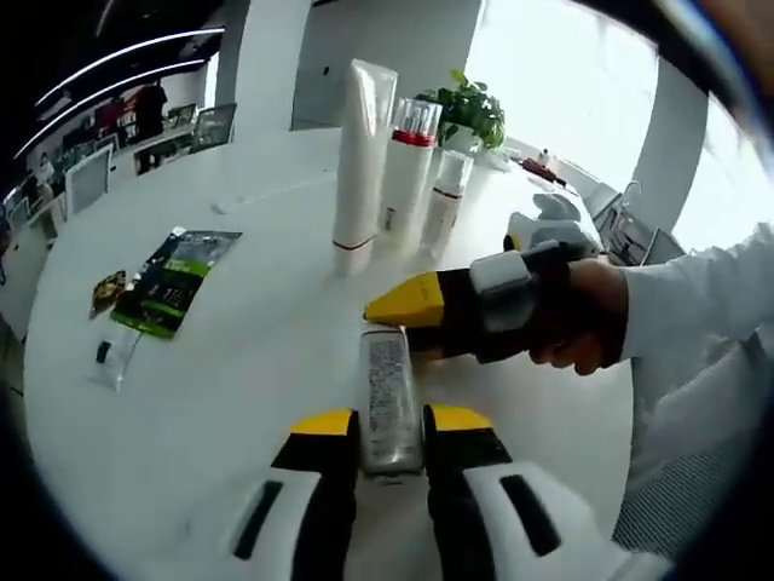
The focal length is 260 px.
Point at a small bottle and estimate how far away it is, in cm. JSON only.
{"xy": [455, 168], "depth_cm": 21.8}
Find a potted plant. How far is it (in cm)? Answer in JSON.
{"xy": [472, 124], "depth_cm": 76.0}
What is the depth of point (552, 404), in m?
0.17
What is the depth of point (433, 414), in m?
0.09
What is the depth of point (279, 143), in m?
0.65
